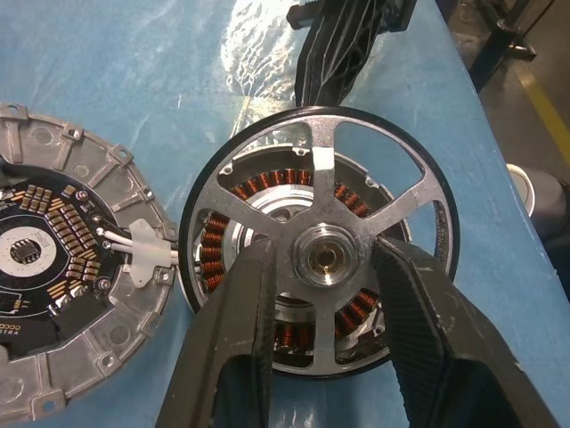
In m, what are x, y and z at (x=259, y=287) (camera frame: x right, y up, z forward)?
(-0.006, -0.014, 0.072)

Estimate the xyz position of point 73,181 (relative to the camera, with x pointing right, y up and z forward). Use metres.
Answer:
(-0.072, 0.013, 0.116)

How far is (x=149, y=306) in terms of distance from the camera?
0.118 m

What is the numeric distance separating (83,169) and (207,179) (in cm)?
4.7

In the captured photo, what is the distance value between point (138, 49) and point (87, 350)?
0.757 feet

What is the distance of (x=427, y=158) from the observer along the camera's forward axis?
0.104 meters

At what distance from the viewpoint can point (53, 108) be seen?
0.218 meters

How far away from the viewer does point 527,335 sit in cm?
16.7

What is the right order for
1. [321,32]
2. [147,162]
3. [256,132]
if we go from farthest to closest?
[147,162] → [321,32] → [256,132]

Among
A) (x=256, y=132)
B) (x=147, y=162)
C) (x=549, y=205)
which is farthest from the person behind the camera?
(x=549, y=205)

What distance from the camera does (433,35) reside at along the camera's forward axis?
0.297m

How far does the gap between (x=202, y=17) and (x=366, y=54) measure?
6.93 inches

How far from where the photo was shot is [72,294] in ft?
0.360

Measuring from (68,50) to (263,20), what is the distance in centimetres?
15.0

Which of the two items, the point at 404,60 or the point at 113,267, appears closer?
the point at 113,267

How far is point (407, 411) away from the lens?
7.5 cm

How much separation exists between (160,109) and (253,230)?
159 mm

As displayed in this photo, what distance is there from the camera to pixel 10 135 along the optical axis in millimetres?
106

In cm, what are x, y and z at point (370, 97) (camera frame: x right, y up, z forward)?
(5.9, 8.6, 24.5)

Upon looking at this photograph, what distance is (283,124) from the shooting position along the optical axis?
10.5 centimetres

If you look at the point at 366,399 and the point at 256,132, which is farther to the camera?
the point at 366,399

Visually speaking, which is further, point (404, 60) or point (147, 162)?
point (404, 60)

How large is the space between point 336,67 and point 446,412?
152mm
